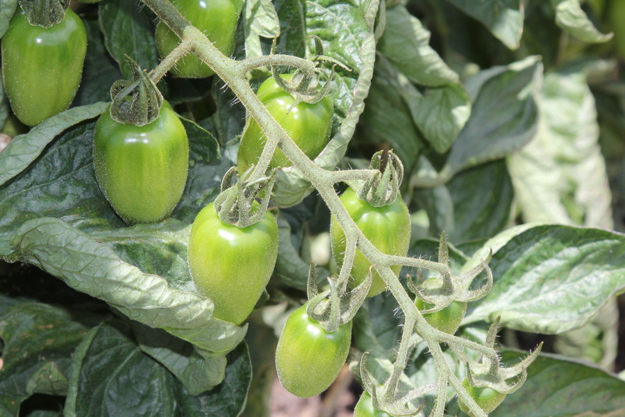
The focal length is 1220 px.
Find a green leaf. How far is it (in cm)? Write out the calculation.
Location: (123, 281)
Endpoints: (22, 228), (239, 341)
Apparent size = sqrt((239 - 22)^2 + (341 - 228)^2) = 245 px
Actual size: about 8.1 cm
Distance = focal length * actual size / apparent size = 1220 * 8.1 / 245 = 40.3 cm
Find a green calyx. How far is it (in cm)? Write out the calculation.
Location: (135, 99)
Endpoints: (133, 124), (137, 62)
Apparent size = sqrt((137 - 133)^2 + (124 - 62)^2) = 62 px
Actual size: about 2.0 cm
Distance = focal length * actual size / apparent size = 1220 * 2.0 / 62 = 39.4 cm
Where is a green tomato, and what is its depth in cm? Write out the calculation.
Location: (232, 262)
Endpoints: (211, 203), (235, 324)
Apparent size = sqrt((235 - 211)^2 + (324 - 203)^2) = 123 px
Actual size: about 4.0 cm
Distance = focal length * actual size / apparent size = 1220 * 4.0 / 123 = 39.7 cm
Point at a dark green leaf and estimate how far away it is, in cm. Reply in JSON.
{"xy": [33, 146], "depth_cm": 42.2}
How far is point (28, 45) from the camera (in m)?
0.42
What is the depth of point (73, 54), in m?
0.42
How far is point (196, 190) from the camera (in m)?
0.45
